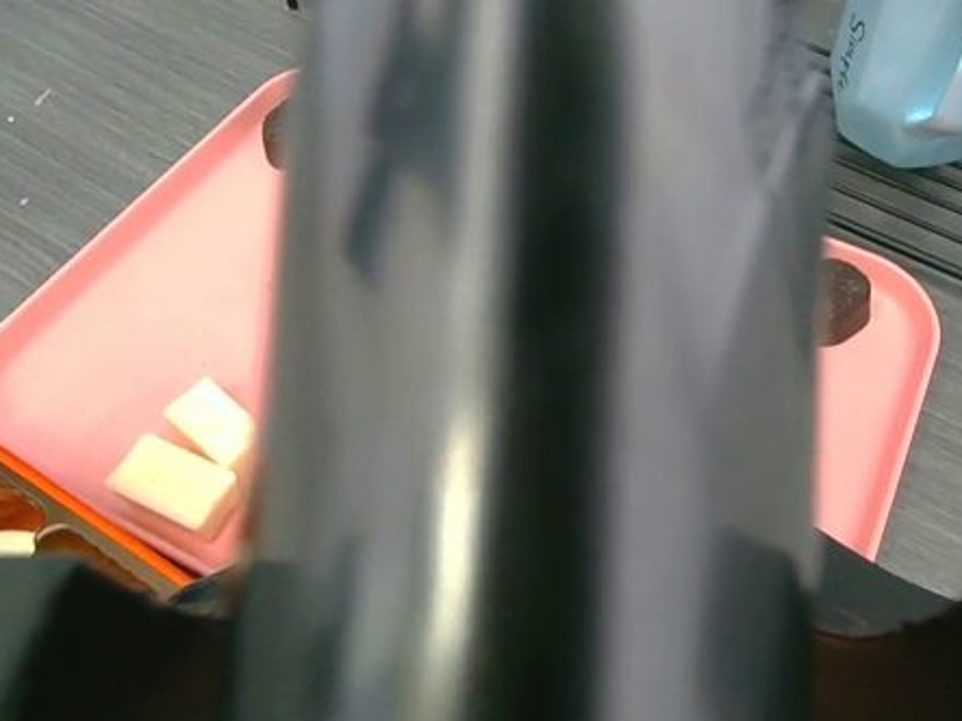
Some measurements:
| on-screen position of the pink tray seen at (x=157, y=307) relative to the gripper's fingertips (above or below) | above |
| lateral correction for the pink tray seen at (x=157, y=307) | left |
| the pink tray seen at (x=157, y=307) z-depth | 32 centimeters |
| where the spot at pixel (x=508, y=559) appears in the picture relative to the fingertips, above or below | below |
